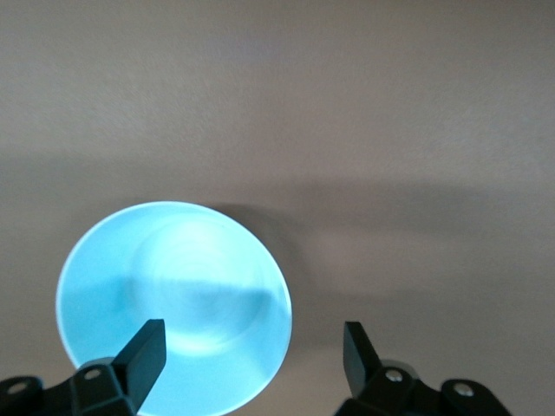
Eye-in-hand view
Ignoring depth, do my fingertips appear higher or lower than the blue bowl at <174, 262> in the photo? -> lower
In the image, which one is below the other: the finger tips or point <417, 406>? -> point <417, 406>
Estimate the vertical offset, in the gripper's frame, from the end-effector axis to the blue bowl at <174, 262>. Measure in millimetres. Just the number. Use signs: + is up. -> 22
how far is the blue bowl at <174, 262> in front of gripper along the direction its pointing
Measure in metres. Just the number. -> 0.047
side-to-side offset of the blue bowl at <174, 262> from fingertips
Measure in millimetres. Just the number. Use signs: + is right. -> -54
